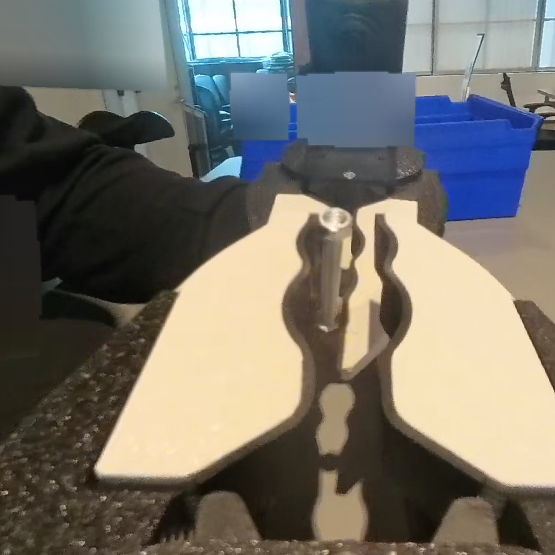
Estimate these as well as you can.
- The spot at column 241, row 421 and the spot at column 305, row 298: which is further from the camera?
- Out of the spot at column 241, row 421 and the spot at column 305, row 298, the one further from the camera is the spot at column 305, row 298.
- How much distance lies between the spot at column 467, row 413 and the spot at column 431, row 290, point to point? Measure in cm.
- Straight-line distance, the spot at column 467, row 413 to the spot at column 431, row 290: 2.8 cm.
- What's the distance from my viewpoint to the spot at column 170, row 390? Measure in cm.
- The z-distance from the camera to the spot at column 170, row 390 is 7.7 cm.
